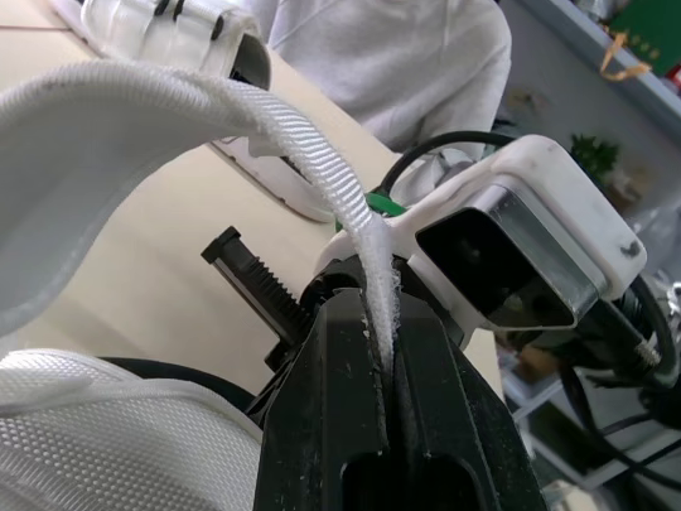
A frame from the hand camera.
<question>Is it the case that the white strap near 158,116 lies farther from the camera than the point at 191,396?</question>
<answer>no</answer>
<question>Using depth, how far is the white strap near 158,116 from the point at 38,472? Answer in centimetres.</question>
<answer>7.1cm</answer>
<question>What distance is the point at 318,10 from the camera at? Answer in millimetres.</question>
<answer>833mm</answer>
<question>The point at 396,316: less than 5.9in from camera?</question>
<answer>yes</answer>
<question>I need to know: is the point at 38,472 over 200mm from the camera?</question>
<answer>no</answer>
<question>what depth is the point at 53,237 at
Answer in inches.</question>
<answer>3.5in</answer>
